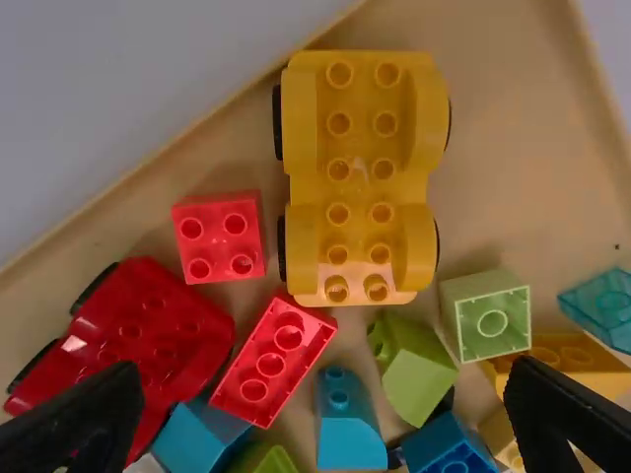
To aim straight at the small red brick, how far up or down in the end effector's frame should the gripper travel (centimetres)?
Should be 0.6 cm up.

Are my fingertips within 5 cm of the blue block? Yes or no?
no

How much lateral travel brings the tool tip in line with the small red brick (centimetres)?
Best guess: 4.2 cm left.

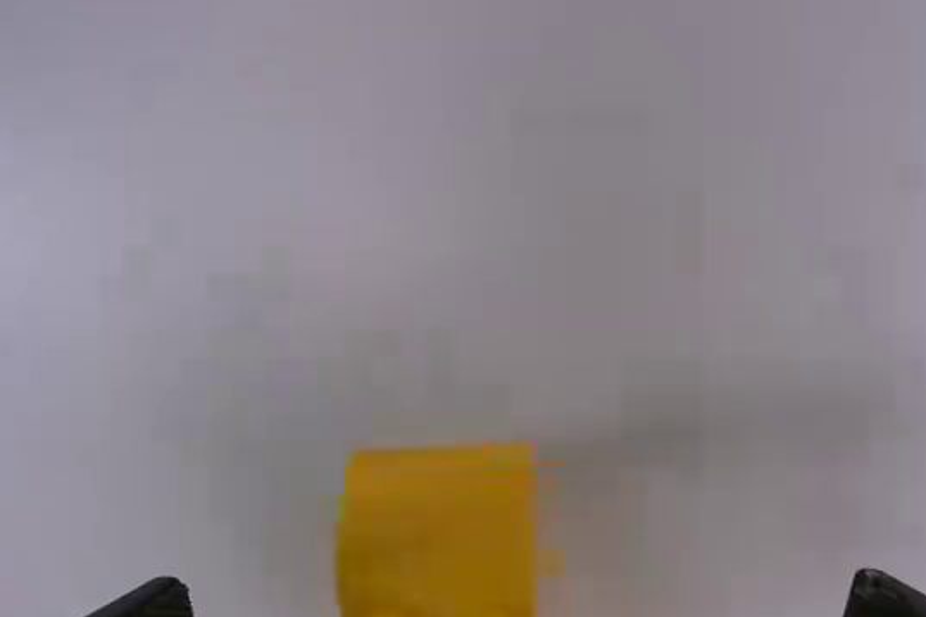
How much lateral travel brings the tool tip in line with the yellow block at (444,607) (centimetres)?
Best guess: 1.1 cm left.

